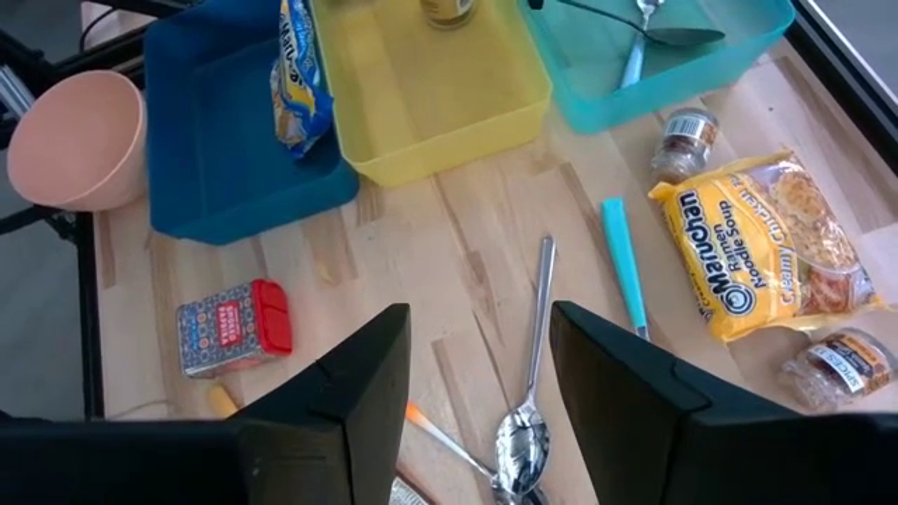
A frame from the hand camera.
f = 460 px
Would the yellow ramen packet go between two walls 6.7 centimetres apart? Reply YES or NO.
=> NO.
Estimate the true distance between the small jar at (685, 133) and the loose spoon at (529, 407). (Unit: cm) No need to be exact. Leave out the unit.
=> 25
